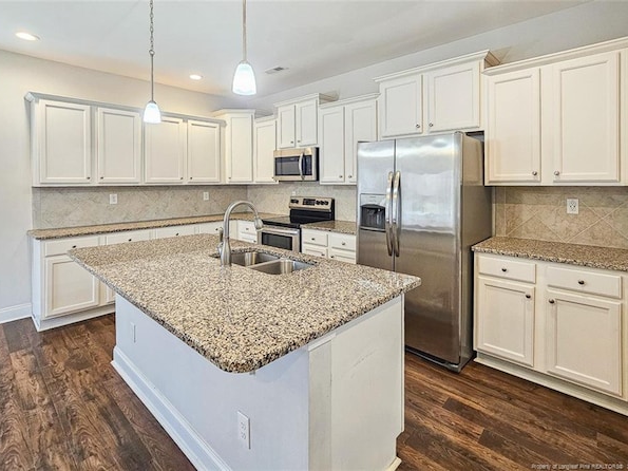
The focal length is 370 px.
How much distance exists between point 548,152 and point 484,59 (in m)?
0.85

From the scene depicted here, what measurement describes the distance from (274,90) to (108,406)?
13.4 ft

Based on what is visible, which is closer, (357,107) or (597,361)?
(597,361)

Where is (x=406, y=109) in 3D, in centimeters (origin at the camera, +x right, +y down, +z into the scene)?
(79, -108, 315)

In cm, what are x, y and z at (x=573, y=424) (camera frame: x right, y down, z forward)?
(147, 107, 209)

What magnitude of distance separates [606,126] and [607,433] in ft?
5.87

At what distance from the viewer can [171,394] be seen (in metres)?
2.03

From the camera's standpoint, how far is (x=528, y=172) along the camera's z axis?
262cm

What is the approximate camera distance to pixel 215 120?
15.8 ft

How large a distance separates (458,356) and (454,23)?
8.45 ft

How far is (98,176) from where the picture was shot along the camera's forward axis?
3.82 metres

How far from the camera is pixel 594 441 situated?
1.94m

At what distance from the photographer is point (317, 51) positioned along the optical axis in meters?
3.49

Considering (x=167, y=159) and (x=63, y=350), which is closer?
(x=63, y=350)

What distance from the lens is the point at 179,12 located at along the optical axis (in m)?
2.69

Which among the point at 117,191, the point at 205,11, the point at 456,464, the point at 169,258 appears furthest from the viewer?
the point at 117,191

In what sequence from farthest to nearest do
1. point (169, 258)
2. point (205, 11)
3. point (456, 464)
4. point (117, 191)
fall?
point (117, 191), point (205, 11), point (169, 258), point (456, 464)

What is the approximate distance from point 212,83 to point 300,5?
232 centimetres

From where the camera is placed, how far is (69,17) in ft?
9.07

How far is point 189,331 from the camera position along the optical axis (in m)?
1.11

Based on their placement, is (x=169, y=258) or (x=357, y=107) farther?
(x=357, y=107)

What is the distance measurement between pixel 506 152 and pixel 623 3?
3.95ft

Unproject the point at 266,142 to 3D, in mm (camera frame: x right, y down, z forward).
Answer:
(-619, -1209, 4719)
